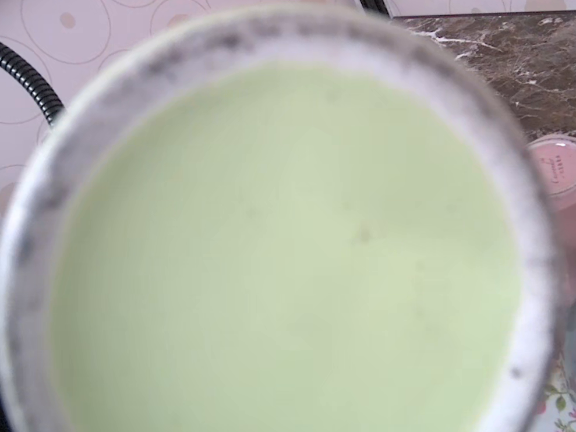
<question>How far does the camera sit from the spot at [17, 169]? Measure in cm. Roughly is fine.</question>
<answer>roughly 58cm</answer>
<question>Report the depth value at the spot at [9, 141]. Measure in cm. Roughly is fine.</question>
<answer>roughly 56cm</answer>
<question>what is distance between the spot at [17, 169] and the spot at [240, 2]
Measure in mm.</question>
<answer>roughly 416mm</answer>
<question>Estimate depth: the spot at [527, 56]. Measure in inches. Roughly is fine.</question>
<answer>roughly 18in</answer>
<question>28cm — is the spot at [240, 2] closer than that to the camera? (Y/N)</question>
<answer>N</answer>
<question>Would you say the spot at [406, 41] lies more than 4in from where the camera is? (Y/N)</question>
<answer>N</answer>
